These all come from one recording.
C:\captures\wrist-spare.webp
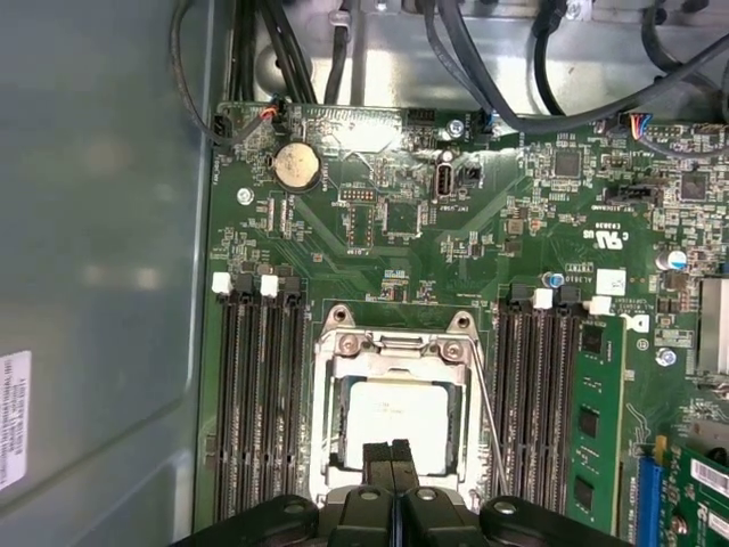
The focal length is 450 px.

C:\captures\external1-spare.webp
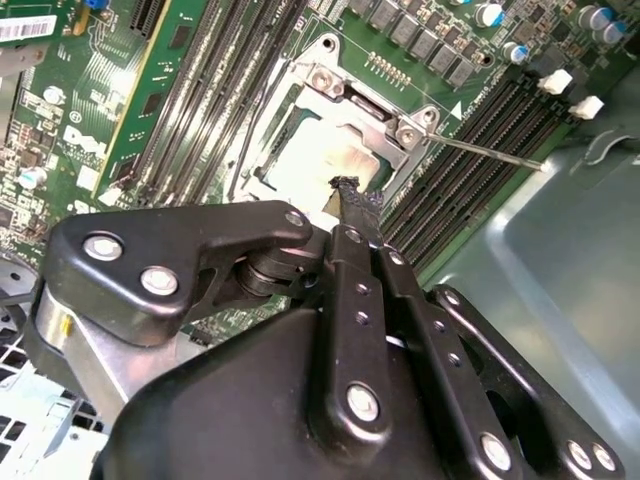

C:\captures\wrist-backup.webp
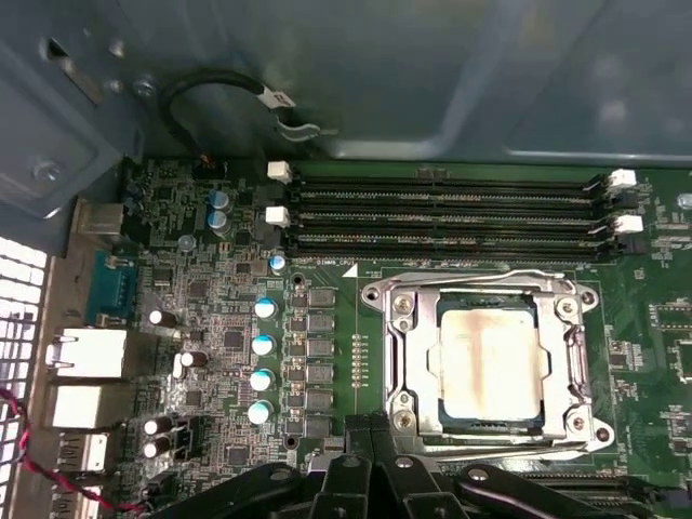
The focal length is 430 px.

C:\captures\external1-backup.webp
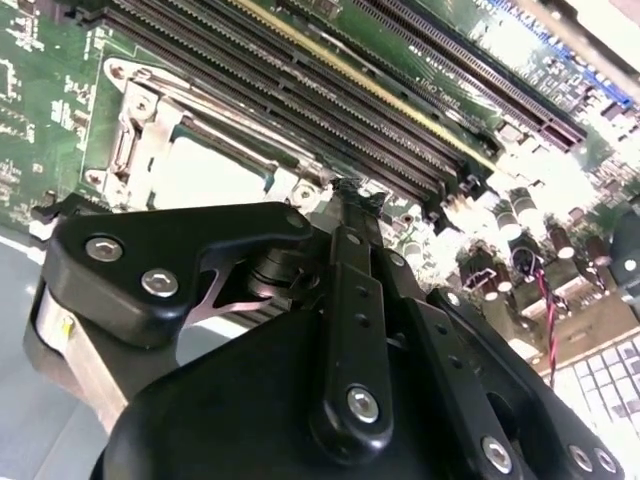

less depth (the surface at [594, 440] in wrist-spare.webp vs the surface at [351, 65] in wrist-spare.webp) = the surface at [594, 440] in wrist-spare.webp
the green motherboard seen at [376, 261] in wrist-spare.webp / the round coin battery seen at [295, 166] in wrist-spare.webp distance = 55 millimetres
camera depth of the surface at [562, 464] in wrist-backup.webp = 169 millimetres
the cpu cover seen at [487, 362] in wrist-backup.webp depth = 171 millimetres
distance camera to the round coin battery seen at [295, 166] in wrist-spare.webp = 201 millimetres
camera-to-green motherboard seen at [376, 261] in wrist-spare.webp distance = 206 millimetres
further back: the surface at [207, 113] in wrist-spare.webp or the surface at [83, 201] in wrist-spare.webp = the surface at [207, 113] in wrist-spare.webp
